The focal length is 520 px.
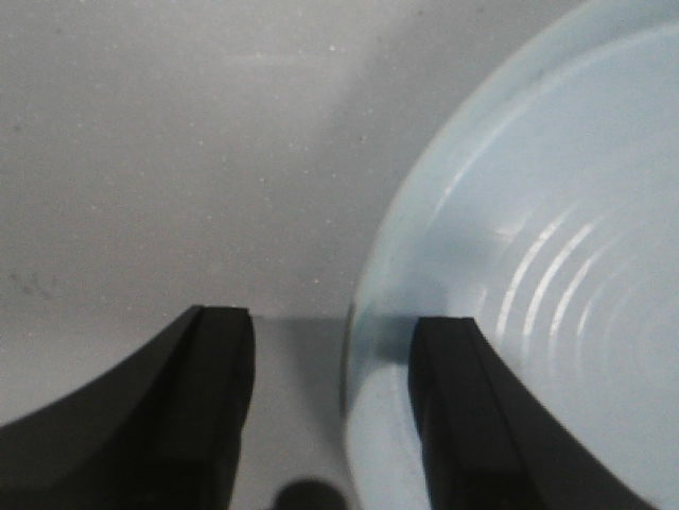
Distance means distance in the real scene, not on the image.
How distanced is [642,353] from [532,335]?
31 mm

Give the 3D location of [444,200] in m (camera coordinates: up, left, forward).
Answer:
(0.007, -0.025, 0.124)

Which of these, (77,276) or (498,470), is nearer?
(498,470)

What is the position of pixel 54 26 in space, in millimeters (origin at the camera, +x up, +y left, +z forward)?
(44, 62, 113)

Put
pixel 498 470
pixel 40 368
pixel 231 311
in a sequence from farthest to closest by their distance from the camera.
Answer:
1. pixel 40 368
2. pixel 231 311
3. pixel 498 470

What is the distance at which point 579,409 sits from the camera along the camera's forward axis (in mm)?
142

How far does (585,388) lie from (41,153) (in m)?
0.148

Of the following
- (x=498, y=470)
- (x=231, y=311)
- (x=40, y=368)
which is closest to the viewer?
(x=498, y=470)

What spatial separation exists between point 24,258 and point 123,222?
1.00 inches

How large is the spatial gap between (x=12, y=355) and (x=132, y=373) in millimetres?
69

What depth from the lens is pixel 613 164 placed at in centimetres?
12.5

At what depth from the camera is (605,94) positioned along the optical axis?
0.120 meters

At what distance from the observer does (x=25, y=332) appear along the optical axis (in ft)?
0.425

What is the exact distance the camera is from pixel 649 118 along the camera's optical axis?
122mm

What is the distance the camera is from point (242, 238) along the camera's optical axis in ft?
0.417

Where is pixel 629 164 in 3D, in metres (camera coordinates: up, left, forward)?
(0.016, -0.069, 0.125)

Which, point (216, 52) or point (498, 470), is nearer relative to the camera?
point (498, 470)

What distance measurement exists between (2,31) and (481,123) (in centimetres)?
10.8

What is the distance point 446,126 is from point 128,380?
85 mm

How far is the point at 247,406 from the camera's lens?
0.349 ft

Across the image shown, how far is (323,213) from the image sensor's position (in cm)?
12.6

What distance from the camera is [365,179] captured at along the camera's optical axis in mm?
125
